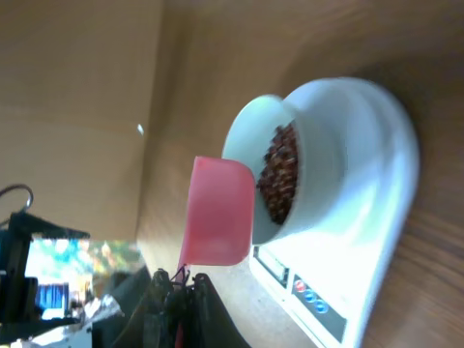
From this photo, how wide is the pink scoop at [221, 191] (centimetres)?
2.2
How long is the pink scoop at [221, 191], as best you can tell (centimetres)?
3.6
Which object lies further away from the lens, the pink scoop at [221, 191] or the scale at [320, 256]?
scale
